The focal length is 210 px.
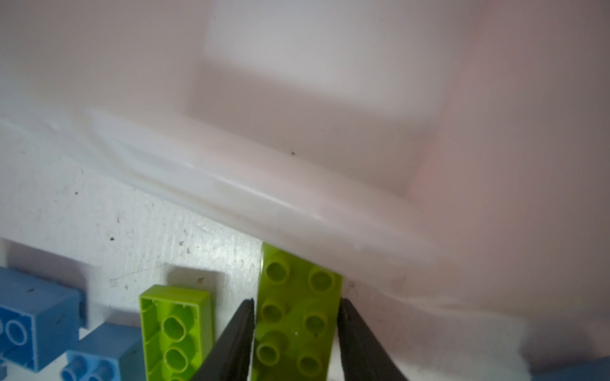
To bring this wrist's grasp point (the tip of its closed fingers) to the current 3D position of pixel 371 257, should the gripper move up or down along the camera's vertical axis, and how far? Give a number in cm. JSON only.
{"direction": "up", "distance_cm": 2.3}

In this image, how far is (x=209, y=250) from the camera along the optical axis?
4.23 inches

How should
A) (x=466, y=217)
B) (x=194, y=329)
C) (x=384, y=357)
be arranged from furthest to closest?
(x=194, y=329) → (x=466, y=217) → (x=384, y=357)

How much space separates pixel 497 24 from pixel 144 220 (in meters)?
0.165

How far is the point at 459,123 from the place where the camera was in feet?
0.257

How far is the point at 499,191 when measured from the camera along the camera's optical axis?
80 mm

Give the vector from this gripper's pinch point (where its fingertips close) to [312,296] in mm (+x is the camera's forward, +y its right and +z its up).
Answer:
(-14, 8, 12)

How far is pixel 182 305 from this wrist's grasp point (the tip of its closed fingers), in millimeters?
53

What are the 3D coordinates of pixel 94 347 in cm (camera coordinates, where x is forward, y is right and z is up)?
(10.9, -10.2, -7.6)

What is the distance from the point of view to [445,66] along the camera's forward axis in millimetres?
76

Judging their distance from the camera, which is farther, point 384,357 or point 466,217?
point 466,217

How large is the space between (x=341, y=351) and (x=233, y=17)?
133 mm

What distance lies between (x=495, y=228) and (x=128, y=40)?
168 mm

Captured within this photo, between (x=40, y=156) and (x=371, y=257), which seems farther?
(x=40, y=156)

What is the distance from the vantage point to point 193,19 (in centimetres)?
8.7

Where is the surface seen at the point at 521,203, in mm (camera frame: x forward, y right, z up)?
(80, 85, -5)

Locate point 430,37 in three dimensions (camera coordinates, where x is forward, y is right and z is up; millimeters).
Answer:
(75, 48, 50)

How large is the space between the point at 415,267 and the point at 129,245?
14.2 centimetres

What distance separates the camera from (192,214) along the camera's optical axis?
0.348 ft

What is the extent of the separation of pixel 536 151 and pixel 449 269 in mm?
50

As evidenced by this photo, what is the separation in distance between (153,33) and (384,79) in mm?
97

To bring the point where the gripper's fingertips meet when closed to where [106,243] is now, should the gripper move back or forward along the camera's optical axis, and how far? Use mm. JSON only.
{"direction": "forward", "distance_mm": 23}

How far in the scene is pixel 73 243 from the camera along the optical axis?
12.1 cm

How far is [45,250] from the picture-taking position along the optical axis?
0.126 meters

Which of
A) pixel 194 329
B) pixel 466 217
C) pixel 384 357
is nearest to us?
pixel 384 357

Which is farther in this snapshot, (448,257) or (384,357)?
(448,257)

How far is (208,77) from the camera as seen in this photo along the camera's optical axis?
0.293 feet
